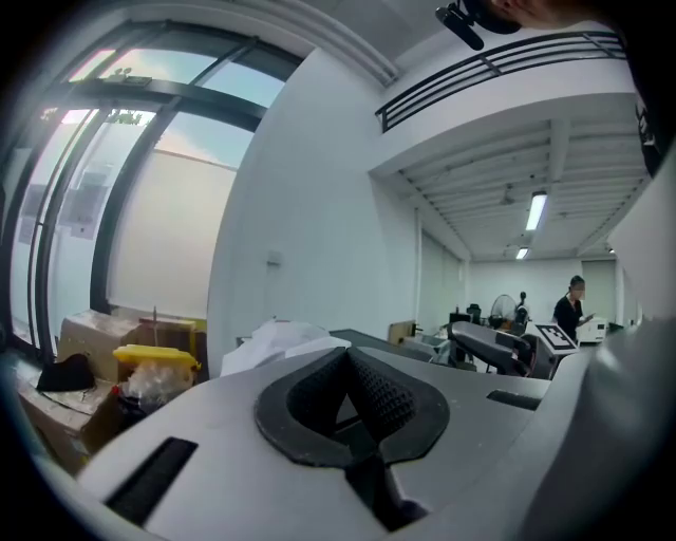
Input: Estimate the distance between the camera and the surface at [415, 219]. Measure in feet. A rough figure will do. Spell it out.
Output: seven feet
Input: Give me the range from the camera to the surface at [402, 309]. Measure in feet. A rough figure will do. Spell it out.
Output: six feet
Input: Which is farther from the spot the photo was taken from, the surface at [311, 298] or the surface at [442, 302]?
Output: the surface at [442, 302]
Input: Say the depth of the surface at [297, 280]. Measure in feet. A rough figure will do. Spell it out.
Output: four feet
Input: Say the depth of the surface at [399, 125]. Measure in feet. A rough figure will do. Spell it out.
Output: four feet
